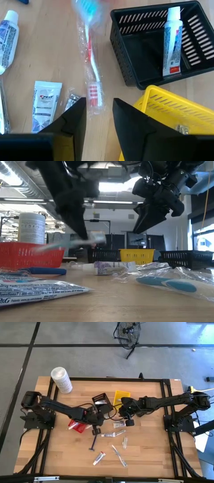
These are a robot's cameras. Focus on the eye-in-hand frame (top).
Input: distance left right from fingers to the wrapped red toothbrush at pixel (93, 71)?
Output: Left by 0.3 centimetres.
Input: Measured only along the gripper's pointing direction, how far away from the fingertips is the wrapped red toothbrush at pixel (93, 71)?
1: 1.5 centimetres
2: 2.9 centimetres
3: 11.5 centimetres
4: 5.8 centimetres
Output: 3: 11.5 centimetres
Input: Should the end effector go left or right so it's aligned with the white tube at pixel (172, 40)?
1: right
2: left
Output: 1: right
Input: According to the camera on the gripper, do we move up or down to point at the white tube at pixel (172, 40)?
1: up
2: down
Output: 1: up
Input: what's the forward distance to the white tube at pixel (172, 40) from the fingertips along the gripper's axis
1: 26.7 centimetres
2: 55.9 centimetres
3: 12.7 centimetres
Output: 3: 12.7 centimetres
